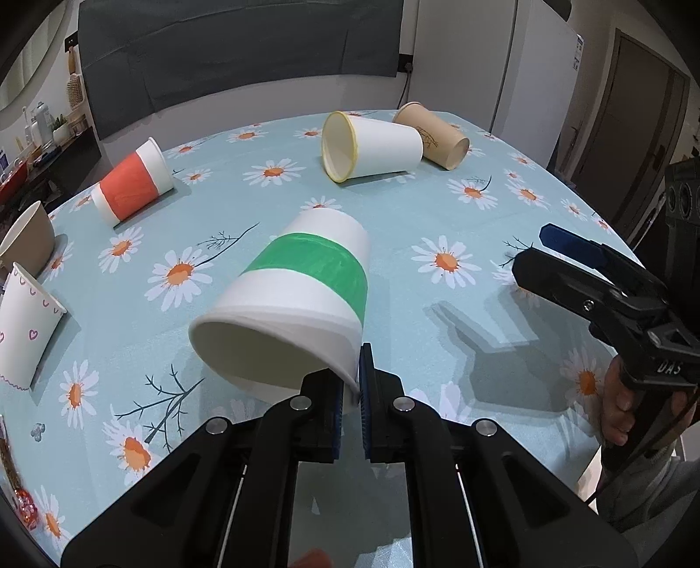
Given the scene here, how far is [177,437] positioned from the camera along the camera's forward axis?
10.7 cm

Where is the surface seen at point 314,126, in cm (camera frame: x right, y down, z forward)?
(-5.5, -25.4, 37.6)

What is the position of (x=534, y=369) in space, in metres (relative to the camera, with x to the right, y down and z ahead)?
(0.125, 0.057, 0.143)

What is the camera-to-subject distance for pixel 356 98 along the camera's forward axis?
882 millimetres

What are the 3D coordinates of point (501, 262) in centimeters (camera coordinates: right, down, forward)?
(13.0, -1.9, 20.5)

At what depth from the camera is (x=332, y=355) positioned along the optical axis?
0.277 ft

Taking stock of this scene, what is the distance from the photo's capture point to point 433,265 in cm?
19.6

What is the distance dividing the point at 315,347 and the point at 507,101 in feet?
2.93

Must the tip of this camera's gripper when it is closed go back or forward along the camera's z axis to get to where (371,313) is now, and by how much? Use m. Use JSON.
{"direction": "forward", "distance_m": 0.036}

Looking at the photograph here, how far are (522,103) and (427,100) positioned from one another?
1.313 feet

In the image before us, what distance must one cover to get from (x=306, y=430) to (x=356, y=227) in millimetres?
100

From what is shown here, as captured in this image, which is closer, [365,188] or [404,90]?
[365,188]

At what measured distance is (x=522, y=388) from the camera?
0.445 feet

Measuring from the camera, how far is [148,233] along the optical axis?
20.4cm

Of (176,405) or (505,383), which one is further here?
(505,383)

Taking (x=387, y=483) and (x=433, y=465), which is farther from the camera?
(x=387, y=483)

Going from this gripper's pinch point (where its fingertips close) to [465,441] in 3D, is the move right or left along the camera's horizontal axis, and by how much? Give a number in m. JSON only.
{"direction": "right", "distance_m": 0.034}

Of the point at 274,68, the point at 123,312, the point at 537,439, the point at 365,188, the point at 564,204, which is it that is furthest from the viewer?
the point at 274,68

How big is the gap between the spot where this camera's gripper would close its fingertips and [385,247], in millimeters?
102

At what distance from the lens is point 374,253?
199 mm

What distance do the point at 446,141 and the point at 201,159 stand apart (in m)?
0.32

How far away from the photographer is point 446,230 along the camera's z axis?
0.734 ft

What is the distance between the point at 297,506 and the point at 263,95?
3.383ft

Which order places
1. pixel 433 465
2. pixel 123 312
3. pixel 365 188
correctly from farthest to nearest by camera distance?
pixel 365 188, pixel 123 312, pixel 433 465

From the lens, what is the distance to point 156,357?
5.28 inches

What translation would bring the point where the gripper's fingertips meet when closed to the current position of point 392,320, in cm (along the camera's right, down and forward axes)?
(2.7, -1.3, 3.4)

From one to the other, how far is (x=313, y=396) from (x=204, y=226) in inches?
7.71
